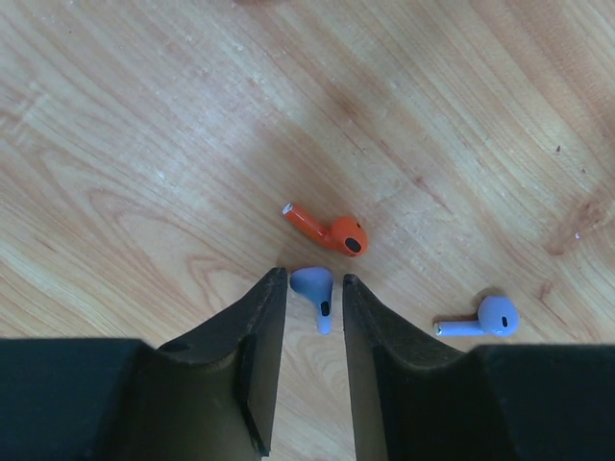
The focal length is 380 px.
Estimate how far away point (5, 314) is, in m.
0.155
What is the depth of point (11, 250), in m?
0.144
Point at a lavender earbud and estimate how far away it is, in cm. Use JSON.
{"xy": [498, 317], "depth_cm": 14.9}
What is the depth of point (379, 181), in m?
0.137
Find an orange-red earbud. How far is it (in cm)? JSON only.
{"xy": [344, 237], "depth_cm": 13.1}
